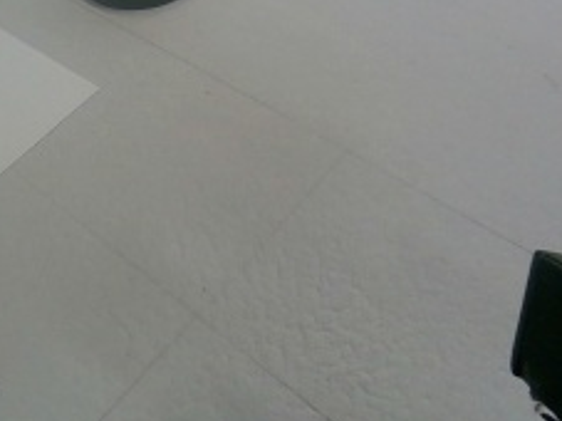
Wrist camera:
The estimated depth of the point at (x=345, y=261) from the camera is 0.195 m.
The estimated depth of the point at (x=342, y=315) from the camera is 0.184 m.
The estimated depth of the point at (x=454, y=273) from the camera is 0.195 m.
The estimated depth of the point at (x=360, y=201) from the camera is 0.210 m.
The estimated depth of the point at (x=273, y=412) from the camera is 0.164 m.
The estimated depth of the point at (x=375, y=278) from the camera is 0.192 m.
